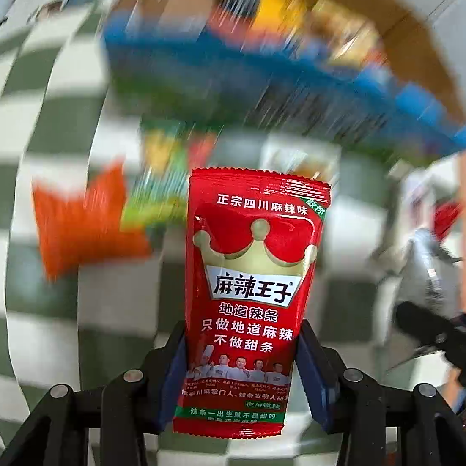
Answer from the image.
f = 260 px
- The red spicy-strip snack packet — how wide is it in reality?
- 50 millimeters.
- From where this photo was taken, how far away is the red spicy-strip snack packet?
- 101 millimeters.
